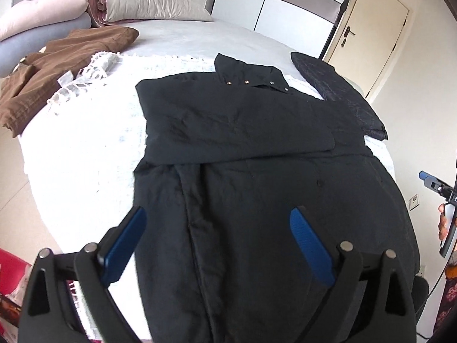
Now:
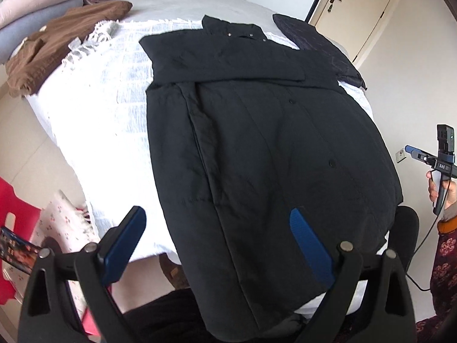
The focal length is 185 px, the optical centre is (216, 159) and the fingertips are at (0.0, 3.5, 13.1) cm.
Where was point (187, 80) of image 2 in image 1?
[189, 163]
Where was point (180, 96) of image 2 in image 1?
[178, 191]
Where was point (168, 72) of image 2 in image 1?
[164, 146]
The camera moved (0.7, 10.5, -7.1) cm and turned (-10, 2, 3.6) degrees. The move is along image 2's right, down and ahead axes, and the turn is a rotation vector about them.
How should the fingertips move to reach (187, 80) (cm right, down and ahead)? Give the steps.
Match in image 1: (189, 163)
Lens distortion: too large to triangulate
Estimated depth ≈ 30.9 cm
Right of the camera ≈ -5.3 cm
Down from the camera ≈ -14.1 cm
Offset = (right, down, depth) - fingertips = (-5.3, -14.1, 30.9) - (0.0, 3.5, 13.1) = (-5.3, -17.6, 17.8) cm
Is that point where the fingertips would close? no
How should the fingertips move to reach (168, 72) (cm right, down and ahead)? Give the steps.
Match in image 1: (164, 146)
Lens distortion: too large to triangulate
Estimated depth ≈ 29.9 cm
Right of the camera ≈ -8.7 cm
Down from the camera ≈ -15.6 cm
Offset = (right, down, depth) - fingertips = (-8.7, -15.6, 29.9) - (0.0, 3.5, 13.1) = (-8.7, -19.1, 16.8) cm
Is that point where the fingertips would close? no
